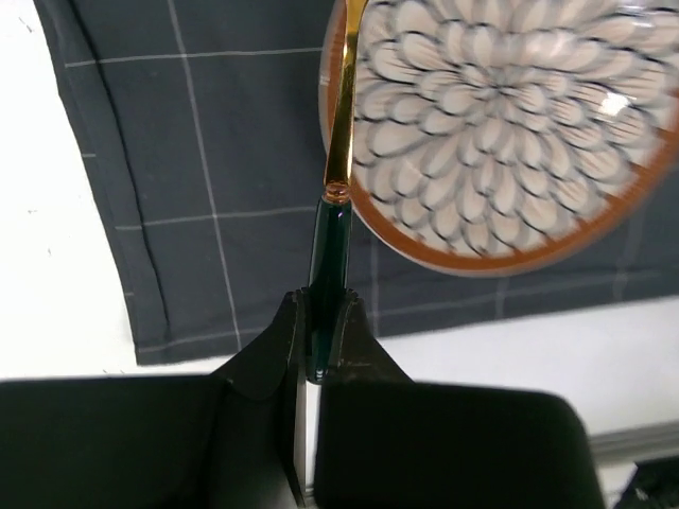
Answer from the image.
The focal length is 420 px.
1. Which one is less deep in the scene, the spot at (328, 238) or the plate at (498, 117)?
The spot at (328, 238).
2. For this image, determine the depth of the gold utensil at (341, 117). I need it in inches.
5 inches.
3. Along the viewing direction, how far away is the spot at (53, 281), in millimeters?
258 millimeters.
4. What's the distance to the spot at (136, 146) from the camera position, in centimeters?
22 centimeters.
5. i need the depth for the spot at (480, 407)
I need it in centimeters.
3 centimeters.
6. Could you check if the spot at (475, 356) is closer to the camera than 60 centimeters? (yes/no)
Yes.
